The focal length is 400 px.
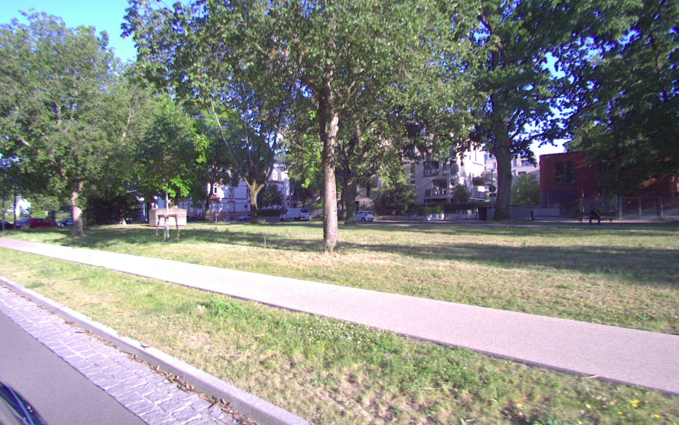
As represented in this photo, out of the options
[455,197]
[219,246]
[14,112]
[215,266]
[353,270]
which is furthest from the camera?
[455,197]

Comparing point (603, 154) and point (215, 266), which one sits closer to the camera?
point (215, 266)

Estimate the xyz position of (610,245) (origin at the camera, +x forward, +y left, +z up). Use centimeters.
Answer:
(1167, -792, -94)

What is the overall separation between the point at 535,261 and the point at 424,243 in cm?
541

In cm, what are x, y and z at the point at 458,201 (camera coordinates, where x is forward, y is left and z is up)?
(5760, -1714, 159)

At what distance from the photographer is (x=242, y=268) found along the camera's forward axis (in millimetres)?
9611

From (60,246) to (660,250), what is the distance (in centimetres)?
2321

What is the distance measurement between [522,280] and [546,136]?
27385 millimetres

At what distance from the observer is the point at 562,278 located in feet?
21.0

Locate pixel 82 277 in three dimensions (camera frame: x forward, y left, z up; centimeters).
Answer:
(878, 565, -139)

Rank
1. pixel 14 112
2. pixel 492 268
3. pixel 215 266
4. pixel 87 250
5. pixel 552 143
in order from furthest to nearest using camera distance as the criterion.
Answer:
1. pixel 552 143
2. pixel 14 112
3. pixel 87 250
4. pixel 215 266
5. pixel 492 268

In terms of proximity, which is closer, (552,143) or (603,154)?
(552,143)

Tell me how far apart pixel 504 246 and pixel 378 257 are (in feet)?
16.7

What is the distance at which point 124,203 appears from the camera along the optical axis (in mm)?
50517

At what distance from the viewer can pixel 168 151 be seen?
1730 cm

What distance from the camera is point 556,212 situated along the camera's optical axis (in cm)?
5053

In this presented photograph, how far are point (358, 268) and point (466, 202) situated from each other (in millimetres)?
50115

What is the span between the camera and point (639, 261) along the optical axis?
325 inches

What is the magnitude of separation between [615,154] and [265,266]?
47790mm

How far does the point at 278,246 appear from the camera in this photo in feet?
45.5

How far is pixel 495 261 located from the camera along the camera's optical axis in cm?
871

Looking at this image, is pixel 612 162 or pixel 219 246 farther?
pixel 612 162

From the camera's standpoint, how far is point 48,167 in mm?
21633
